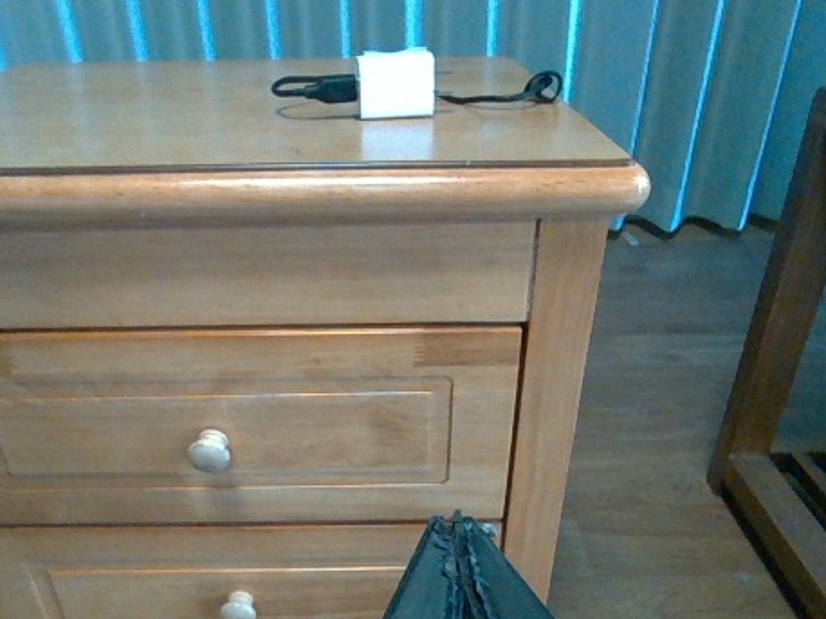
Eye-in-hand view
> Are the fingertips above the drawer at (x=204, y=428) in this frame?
no
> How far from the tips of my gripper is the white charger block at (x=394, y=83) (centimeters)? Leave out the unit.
39.3
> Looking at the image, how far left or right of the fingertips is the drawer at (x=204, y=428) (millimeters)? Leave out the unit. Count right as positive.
-115
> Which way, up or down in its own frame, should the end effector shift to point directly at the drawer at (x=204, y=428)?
down
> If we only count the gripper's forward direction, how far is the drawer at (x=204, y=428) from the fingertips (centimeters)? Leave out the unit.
29.1
